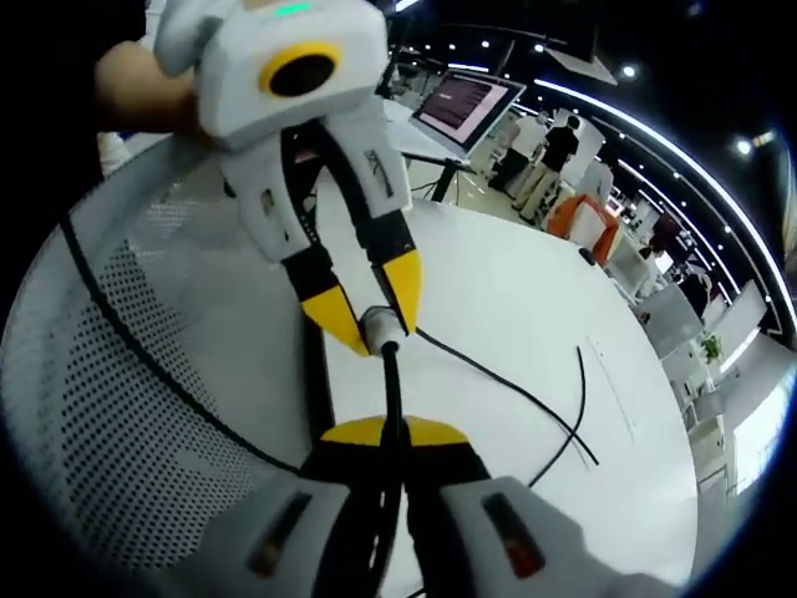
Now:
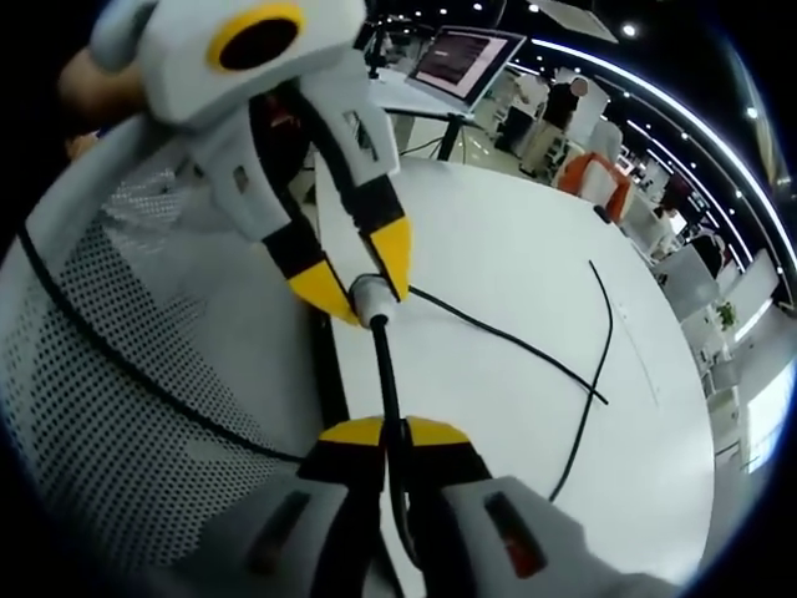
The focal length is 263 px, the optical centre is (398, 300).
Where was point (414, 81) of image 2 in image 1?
[417, 121]
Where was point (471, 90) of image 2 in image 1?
[470, 136]
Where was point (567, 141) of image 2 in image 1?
[560, 182]
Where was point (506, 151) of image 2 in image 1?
[499, 190]
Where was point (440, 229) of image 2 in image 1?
[433, 270]
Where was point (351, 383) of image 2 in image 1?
[348, 407]
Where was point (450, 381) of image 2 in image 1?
[438, 411]
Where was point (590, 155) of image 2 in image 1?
[581, 196]
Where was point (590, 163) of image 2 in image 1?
[581, 205]
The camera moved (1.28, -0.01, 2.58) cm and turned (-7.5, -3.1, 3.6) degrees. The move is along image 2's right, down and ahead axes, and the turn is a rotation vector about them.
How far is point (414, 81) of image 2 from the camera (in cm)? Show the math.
Match in image 1: (417, 121)
Lens distortion: too large to triangulate
Depth by eye ≈ 56.0 cm
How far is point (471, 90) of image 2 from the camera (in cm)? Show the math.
Match in image 1: (470, 136)
Lens distortion: too large to triangulate
Depth by eye ≈ 41.2 cm
